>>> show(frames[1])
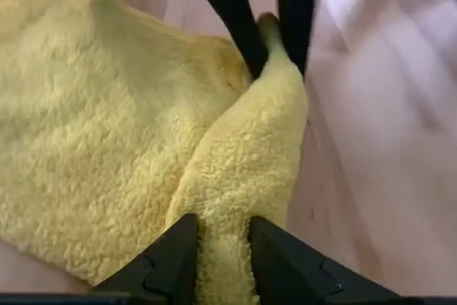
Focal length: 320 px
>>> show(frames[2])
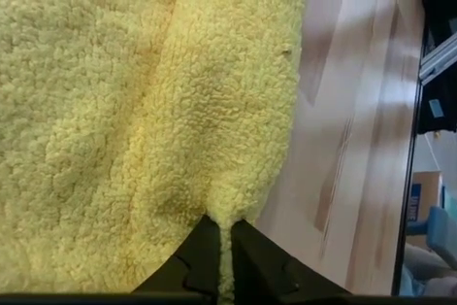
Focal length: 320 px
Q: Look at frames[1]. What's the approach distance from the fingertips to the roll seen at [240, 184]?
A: 0.6cm forward.
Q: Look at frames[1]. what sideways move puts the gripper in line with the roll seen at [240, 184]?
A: 0.4cm right, approximately.
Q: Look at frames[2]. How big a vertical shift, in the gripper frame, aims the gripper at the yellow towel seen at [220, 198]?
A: Moving 1.3cm up aligns it.
